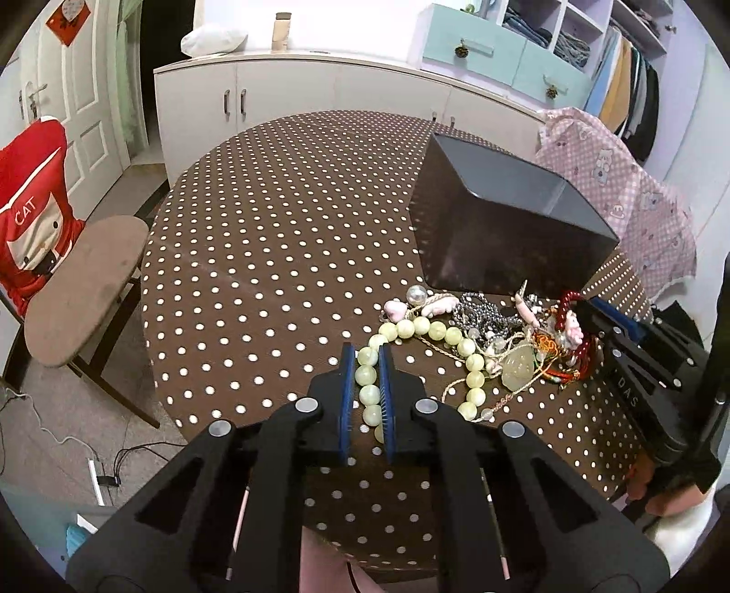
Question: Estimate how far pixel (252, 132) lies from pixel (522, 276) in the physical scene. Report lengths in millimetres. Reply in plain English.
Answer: Estimated: 331 mm.

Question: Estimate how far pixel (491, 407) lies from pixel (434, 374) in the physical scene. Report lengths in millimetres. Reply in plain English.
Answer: Estimated: 37 mm.

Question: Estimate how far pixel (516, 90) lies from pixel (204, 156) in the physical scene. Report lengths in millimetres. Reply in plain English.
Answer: Estimated: 1128 mm.

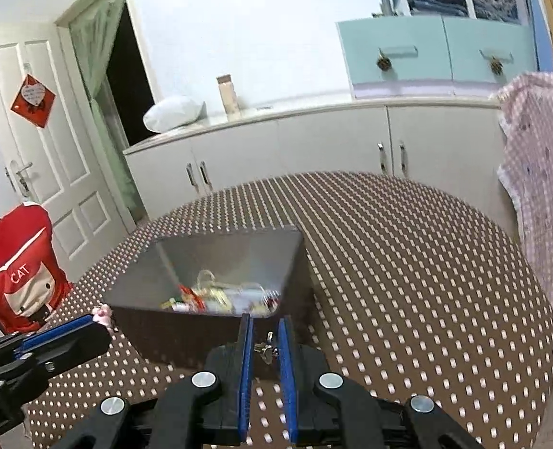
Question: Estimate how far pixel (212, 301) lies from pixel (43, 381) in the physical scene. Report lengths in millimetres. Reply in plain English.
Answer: Estimated: 181 mm.

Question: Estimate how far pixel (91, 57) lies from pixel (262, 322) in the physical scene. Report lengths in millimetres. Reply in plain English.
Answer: Estimated: 2445 mm.

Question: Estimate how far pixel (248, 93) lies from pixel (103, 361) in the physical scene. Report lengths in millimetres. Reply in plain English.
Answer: Estimated: 1439 mm.

